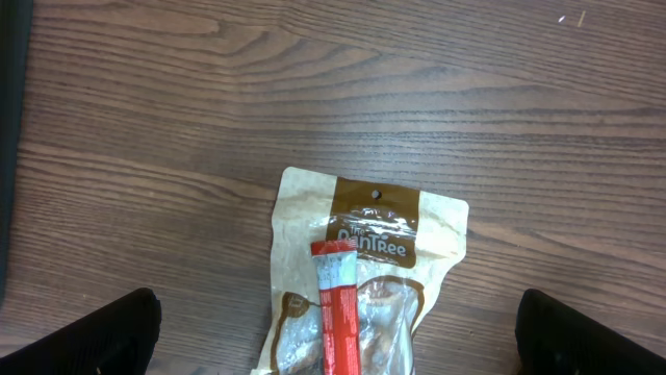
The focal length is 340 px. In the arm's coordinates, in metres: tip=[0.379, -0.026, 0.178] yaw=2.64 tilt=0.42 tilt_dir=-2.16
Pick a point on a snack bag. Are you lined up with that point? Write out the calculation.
Snack bag: at (403, 223)
Spot straight below the gripper: (324, 225)
Gap right in the image ≈ 0.060 m
Gap up in the image ≈ 0.001 m
Image right, in the arm's axes = (cos(yaw), sin(yaw)) = (cos(2.64), sin(2.64)) = (-0.877, 0.481)
Image up, in the arm's axes = (-sin(yaw), cos(yaw)) = (-0.481, -0.877)
Move = gap right × image right + gap up × image up = 0.060 × (-0.877, 0.481) + 0.001 × (-0.481, -0.877) = (-0.053, 0.028) m
New position = tip + move = (0.379, -0.026) + (-0.053, 0.028) = (0.326, 0.002) m
Distance to move = √((-0.053)² + 0.028²) = 0.060 m
Lined up (within 0.02 m)? 0.060 ≥ 0.02, so no
